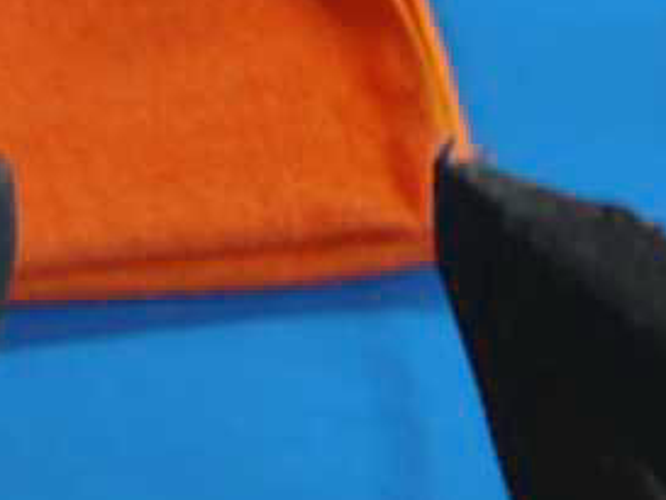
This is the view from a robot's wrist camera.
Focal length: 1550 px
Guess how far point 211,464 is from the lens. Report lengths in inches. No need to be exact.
~15 in
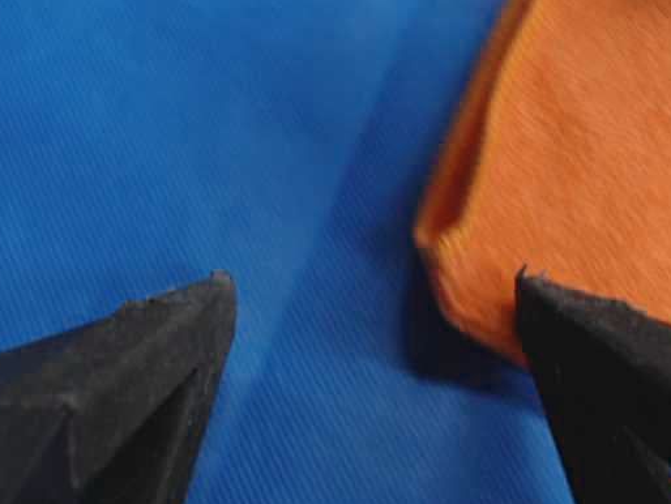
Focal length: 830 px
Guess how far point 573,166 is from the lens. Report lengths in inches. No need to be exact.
~7 in
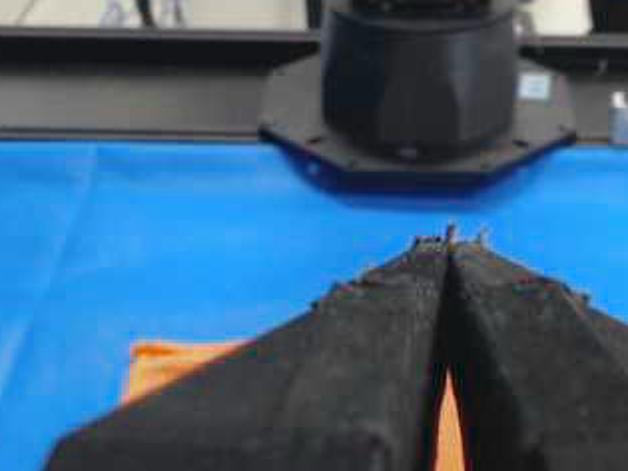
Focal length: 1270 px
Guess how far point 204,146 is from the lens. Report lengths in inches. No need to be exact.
~33 in
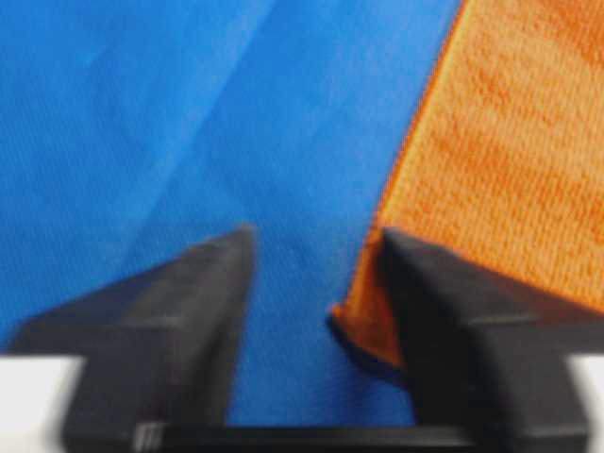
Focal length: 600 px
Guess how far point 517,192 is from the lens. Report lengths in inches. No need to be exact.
~7 in
